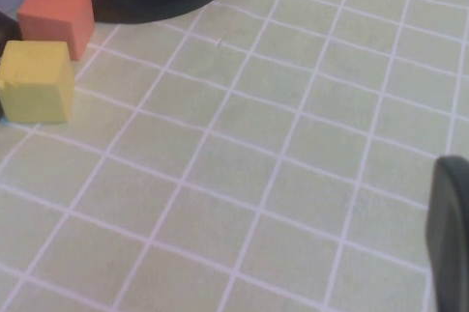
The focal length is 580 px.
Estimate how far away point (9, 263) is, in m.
0.305
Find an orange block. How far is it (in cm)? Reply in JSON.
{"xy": [54, 14], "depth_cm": 38.1}
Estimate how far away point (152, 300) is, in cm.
29.9
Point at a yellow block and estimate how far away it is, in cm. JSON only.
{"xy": [35, 81], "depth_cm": 34.2}
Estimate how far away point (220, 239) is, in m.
0.326
